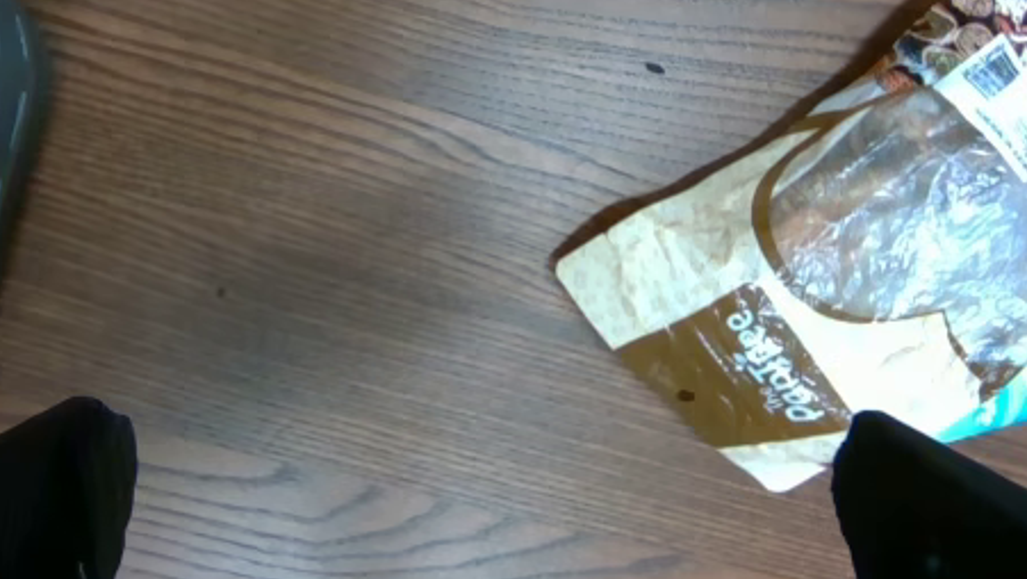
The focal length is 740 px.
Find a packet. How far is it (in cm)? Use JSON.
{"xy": [873, 270], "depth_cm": 28.0}
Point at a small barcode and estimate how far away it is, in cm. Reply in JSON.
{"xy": [989, 74], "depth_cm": 28.7}
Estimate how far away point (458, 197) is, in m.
0.312
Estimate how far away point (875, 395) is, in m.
0.279
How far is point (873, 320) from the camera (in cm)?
28.0
